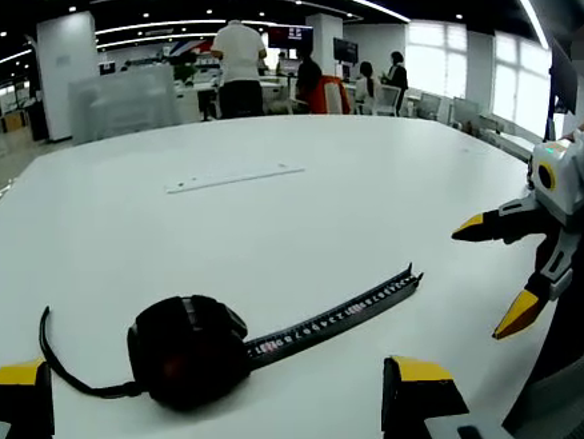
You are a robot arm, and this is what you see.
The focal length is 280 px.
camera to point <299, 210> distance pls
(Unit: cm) 46.3 cm
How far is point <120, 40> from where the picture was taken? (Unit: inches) 179.8 in
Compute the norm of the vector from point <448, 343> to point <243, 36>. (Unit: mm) 2728 mm
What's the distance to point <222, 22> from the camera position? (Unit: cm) 531.8 cm
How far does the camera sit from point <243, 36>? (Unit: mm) 2207 mm
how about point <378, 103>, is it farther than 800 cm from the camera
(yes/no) no
